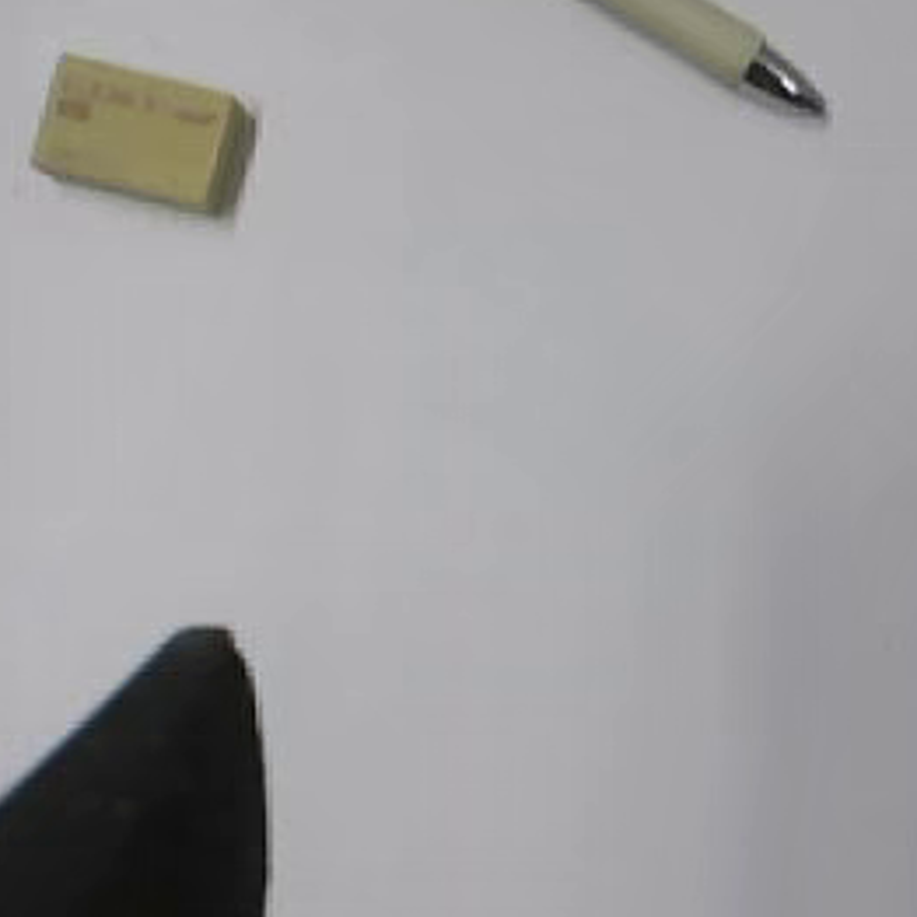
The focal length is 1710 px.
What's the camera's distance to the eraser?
305 mm
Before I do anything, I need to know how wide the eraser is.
22 mm
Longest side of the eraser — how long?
35 mm
